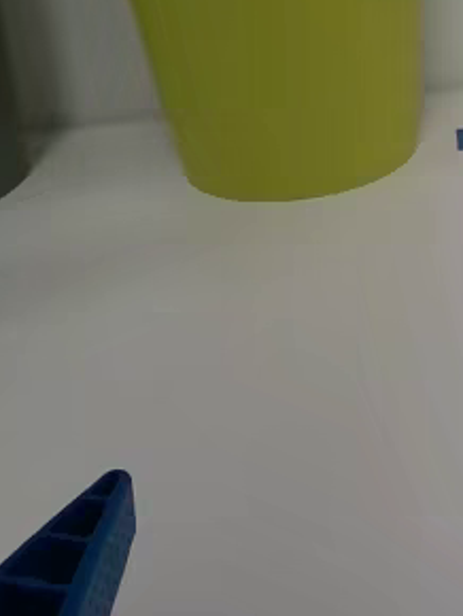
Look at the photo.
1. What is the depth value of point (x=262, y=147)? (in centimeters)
Roughly 47.6 cm.
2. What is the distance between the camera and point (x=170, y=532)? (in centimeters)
28.6 cm, roughly.
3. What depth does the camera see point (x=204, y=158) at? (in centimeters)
The depth is 50.3 cm.
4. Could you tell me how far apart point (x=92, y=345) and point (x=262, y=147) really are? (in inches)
I'd say 6.3 in.
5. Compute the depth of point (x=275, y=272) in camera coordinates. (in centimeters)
It's roughly 42.2 cm from the lens.
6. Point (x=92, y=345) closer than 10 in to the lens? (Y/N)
N
